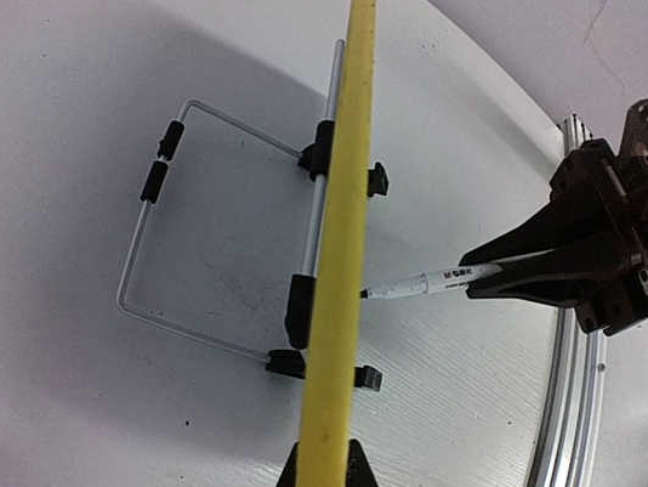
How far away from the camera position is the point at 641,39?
1.610 ft

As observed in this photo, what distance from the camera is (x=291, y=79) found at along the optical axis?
13.93 inches

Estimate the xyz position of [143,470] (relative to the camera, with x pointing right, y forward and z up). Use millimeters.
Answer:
(-100, 190, -125)

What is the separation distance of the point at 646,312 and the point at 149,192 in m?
0.288

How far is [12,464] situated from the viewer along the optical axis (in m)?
0.155

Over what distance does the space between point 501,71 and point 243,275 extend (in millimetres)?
575

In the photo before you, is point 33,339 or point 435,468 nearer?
point 33,339

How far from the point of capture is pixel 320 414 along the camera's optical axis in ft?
0.183

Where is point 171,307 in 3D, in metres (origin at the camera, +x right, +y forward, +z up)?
(-0.091, 0.235, -0.038)

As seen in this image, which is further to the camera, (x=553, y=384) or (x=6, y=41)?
(x=553, y=384)

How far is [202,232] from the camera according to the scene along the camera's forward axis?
26.2cm

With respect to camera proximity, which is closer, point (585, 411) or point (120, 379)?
point (120, 379)

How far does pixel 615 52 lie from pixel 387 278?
60.9 cm

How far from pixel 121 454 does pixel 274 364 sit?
10.7 centimetres

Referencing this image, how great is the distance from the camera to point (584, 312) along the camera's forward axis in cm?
20.5

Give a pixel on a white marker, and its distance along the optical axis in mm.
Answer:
(426, 283), 188 mm

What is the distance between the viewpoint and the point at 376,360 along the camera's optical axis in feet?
0.941

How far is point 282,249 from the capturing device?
0.286 m

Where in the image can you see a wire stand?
(153, 252)
